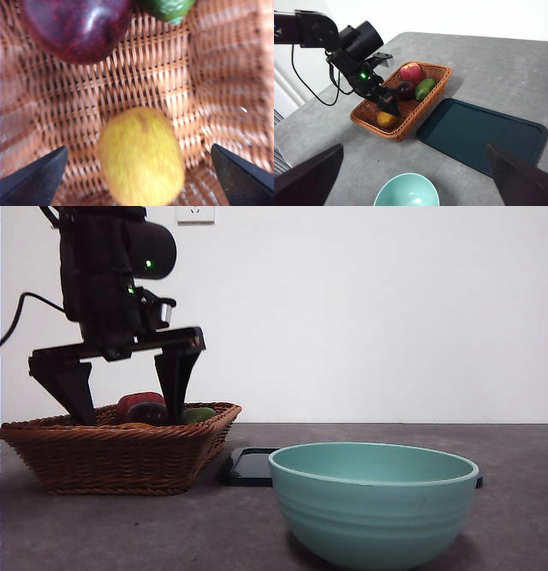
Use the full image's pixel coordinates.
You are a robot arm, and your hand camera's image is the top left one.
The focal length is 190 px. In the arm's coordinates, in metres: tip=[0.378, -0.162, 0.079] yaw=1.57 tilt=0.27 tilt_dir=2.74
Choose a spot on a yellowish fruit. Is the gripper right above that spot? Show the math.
Yellowish fruit: at (141, 156)
Spot straight below the gripper: (142, 149)
Offset right in the image ≈ -0.001 m
Offset up in the image ≈ -0.002 m
Image right, in the arm's axes = (cos(yaw), sin(yaw)) = (cos(1.57), sin(1.57)) = (0.001, 1.000)
Image up, in the arm's axes = (-sin(yaw), cos(yaw)) = (-1.000, 0.001)
Move = offset right · image right + offset up · image up = -0.001 · (0.001, 1.000) + (-0.002) · (-1.000, 0.001) = (0.002, -0.001) m
Goal = tip + move = (0.378, -0.162) + (0.002, -0.001) = (0.380, -0.163) m
Distance to move = √(0.002² + (-0.001)²) = 0.002 m
Lined up (within 0.02 m)? 0.002 < 0.02, so yes
